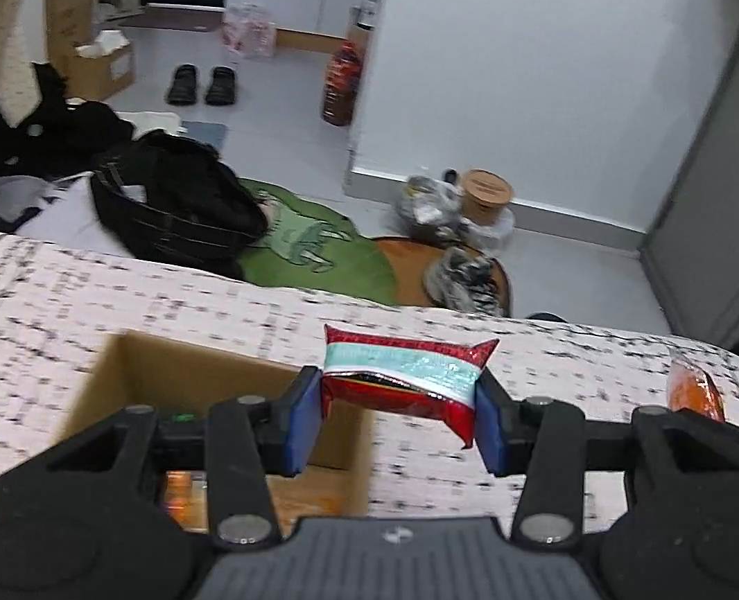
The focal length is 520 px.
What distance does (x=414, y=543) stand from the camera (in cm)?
6.0

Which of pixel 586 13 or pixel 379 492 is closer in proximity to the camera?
pixel 379 492

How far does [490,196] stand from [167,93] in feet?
3.930

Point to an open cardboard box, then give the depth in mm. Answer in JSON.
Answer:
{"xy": [124, 381], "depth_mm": 289}

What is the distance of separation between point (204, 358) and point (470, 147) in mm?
1181

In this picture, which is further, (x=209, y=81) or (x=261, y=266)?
(x=209, y=81)

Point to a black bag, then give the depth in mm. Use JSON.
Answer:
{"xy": [172, 201], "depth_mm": 974}

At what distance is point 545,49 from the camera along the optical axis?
1.108 metres

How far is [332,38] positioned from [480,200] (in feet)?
4.808

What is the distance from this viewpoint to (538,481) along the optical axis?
73 mm

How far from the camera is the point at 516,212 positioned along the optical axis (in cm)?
141.1

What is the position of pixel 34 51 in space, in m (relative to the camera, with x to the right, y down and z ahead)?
(-1.131, -0.787, 1.299)

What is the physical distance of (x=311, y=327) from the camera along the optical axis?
0.422 meters

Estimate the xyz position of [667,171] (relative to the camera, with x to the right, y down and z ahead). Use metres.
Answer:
(0.862, -0.360, 1.286)

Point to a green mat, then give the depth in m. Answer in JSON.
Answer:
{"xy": [318, 249], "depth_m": 1.222}

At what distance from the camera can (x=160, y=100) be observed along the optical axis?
1.669 metres

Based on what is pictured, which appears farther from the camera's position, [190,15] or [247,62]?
[190,15]

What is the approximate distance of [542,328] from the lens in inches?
17.92

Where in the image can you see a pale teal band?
[405, 374]

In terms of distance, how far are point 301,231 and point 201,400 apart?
0.991 metres

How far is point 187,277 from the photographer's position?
0.439m
